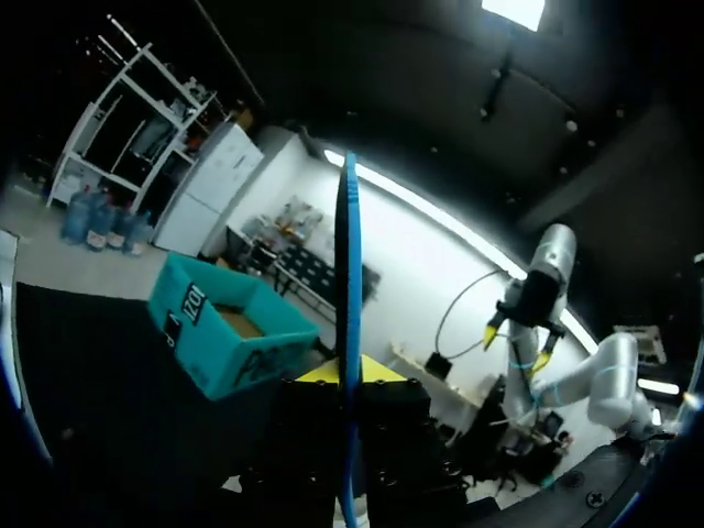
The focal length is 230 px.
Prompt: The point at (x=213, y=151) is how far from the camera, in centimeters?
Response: 226 centimetres.

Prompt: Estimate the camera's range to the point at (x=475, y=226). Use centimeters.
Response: 263 centimetres.

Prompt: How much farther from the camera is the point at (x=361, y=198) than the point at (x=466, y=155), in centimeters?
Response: 94 centimetres.

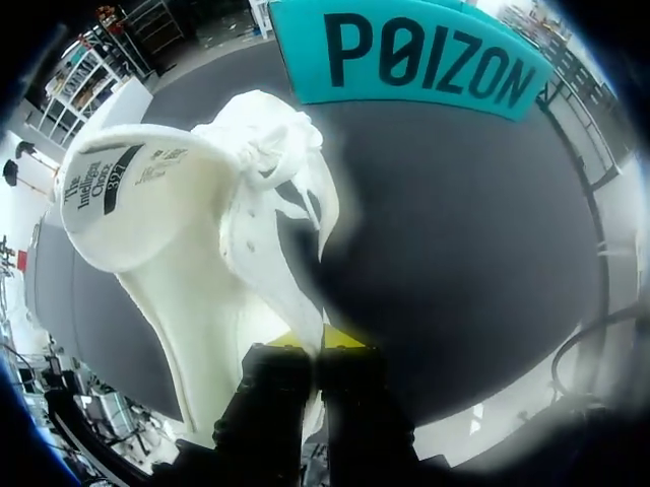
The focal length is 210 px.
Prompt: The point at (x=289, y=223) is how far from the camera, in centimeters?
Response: 21 centimetres.

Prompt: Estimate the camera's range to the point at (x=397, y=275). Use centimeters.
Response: 18 centimetres.

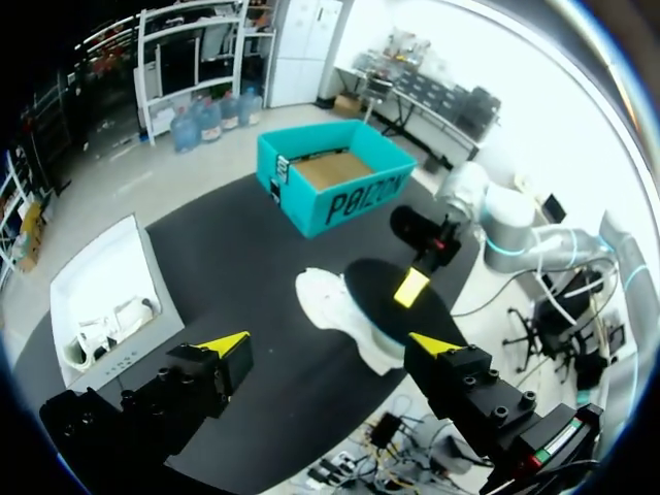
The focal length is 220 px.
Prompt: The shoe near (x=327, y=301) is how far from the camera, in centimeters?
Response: 40 centimetres.

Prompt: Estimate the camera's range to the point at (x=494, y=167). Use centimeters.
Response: 208 centimetres.

